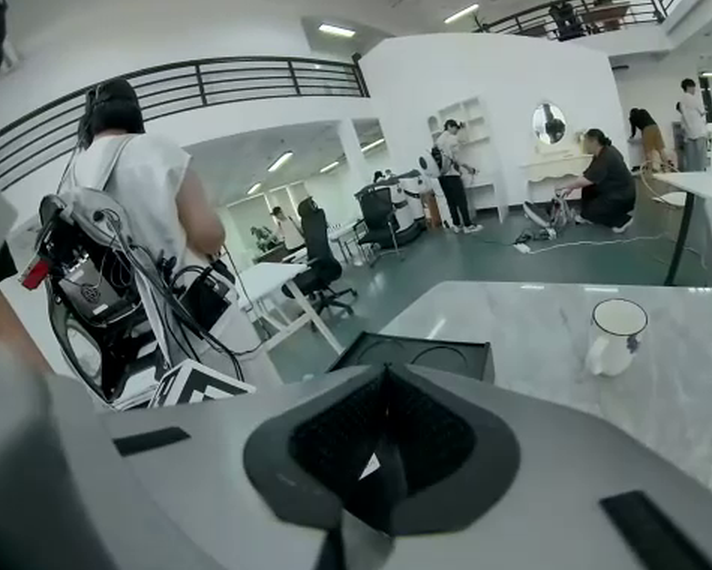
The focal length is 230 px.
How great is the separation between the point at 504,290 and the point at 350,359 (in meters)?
0.435

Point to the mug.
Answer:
[612,333]

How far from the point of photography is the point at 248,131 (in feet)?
8.291

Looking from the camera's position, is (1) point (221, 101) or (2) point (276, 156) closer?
(1) point (221, 101)

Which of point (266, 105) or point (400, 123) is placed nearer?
point (266, 105)

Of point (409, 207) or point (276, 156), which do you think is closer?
point (409, 207)

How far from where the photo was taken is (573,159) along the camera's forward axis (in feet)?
5.873

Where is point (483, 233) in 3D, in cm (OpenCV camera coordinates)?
(172.9, -67.8, 270.0)

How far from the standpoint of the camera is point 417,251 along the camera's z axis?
301.2 centimetres

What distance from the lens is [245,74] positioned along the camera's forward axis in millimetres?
2429

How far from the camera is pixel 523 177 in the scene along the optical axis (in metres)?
2.380

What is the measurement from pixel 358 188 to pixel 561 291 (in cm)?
388.8

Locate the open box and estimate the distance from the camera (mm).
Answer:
[420, 353], 375 mm

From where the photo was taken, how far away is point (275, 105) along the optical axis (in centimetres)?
263.0

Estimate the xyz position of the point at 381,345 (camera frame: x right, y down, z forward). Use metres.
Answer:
(0.047, 0.118, 0.431)

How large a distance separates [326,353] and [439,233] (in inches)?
100.06

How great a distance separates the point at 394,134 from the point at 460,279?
10.894 feet

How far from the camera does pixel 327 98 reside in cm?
308.5

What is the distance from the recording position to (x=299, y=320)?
1.481 metres
